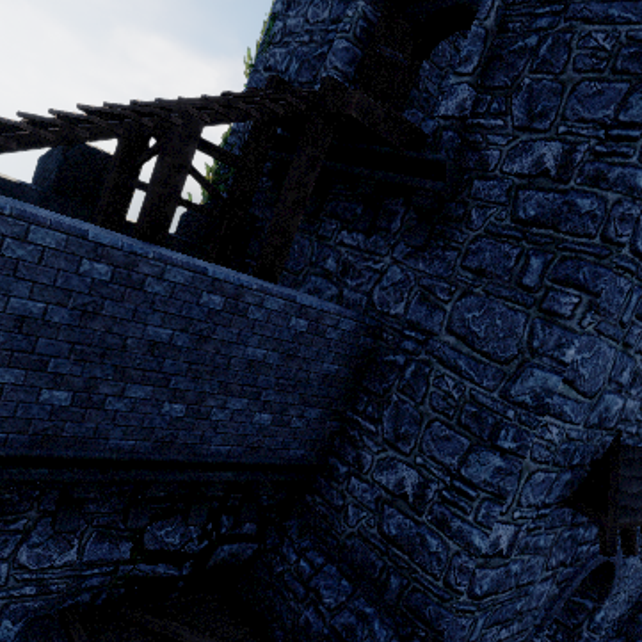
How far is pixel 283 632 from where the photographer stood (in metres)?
8.66

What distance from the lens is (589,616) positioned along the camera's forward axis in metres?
12.0

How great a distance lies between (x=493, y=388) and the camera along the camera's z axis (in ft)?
25.4

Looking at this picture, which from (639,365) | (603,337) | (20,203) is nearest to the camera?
(20,203)

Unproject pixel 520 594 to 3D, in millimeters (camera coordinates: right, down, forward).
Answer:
(3079, 4248, 8633)

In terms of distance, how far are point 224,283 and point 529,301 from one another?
158 inches

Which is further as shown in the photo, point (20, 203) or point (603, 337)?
point (603, 337)

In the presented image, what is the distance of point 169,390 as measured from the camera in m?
7.13

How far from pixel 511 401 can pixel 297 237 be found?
5468mm

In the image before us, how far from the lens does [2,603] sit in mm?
7099

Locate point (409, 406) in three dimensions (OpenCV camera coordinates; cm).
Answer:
(135, 132, 862)

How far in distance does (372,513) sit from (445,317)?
126 inches

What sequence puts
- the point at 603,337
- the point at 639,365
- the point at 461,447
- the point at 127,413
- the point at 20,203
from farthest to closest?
the point at 639,365
the point at 461,447
the point at 603,337
the point at 127,413
the point at 20,203

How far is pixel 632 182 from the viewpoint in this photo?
23.3 feet

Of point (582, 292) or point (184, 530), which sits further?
point (184, 530)

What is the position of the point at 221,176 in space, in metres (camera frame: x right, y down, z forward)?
(-2.34, -3.34, 13.52)

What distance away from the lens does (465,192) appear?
8.74 m

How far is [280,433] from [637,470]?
6008mm

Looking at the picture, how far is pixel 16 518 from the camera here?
687 centimetres

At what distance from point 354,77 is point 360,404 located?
21.5ft

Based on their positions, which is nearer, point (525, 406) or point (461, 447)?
point (525, 406)

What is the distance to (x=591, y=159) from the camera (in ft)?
24.6

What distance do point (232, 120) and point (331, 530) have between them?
21.1 feet
